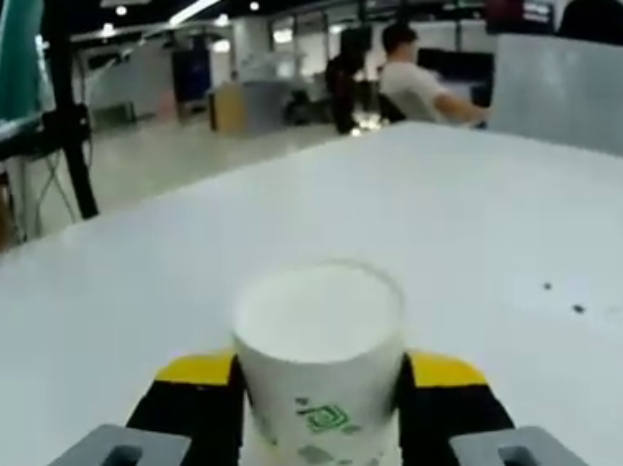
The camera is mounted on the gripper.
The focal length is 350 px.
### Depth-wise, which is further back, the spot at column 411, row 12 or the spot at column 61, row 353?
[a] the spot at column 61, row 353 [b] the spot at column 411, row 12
[b]

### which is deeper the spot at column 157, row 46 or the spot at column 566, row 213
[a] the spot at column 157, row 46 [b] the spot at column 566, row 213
[a]

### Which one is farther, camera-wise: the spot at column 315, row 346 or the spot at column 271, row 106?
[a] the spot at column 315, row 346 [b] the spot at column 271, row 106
[b]

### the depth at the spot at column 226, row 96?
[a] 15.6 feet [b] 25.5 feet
[a]

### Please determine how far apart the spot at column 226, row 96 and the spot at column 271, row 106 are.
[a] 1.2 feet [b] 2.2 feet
[b]

